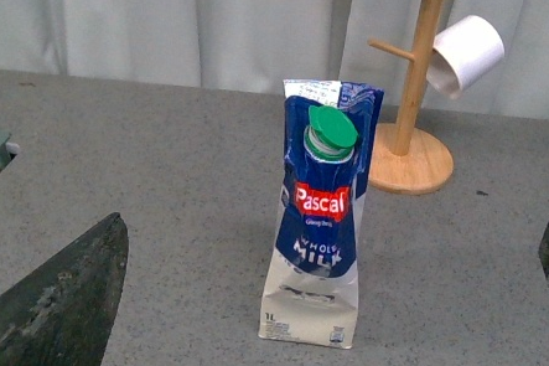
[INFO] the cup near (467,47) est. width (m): 0.062
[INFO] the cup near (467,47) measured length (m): 0.088
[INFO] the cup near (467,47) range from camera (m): 0.516
